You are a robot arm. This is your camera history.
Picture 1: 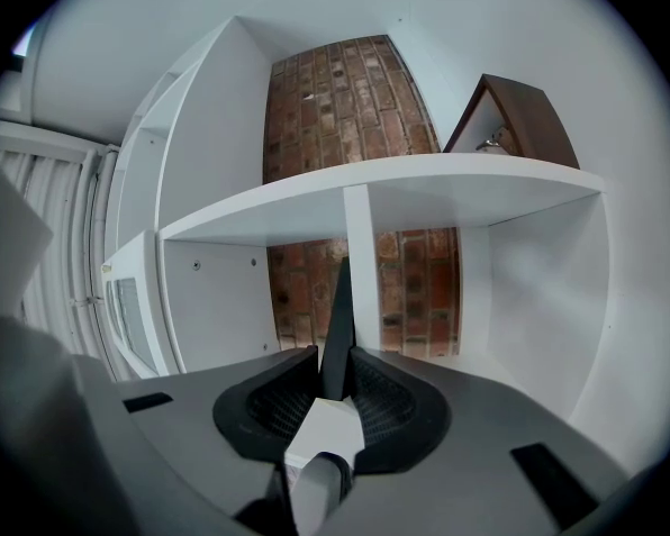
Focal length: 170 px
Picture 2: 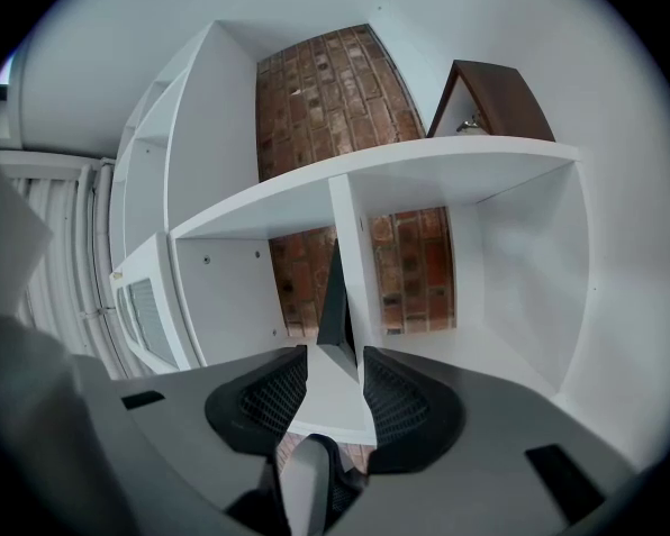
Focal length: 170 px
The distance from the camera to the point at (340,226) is 12cm.
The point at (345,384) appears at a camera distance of 24cm.
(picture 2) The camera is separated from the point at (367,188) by 15cm.
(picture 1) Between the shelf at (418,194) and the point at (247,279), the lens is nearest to the shelf at (418,194).
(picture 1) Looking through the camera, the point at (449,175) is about 8cm away.
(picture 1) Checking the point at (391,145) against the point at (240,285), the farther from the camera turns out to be the point at (391,145).
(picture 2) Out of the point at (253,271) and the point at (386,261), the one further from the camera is the point at (386,261).
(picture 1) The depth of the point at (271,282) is 46cm.
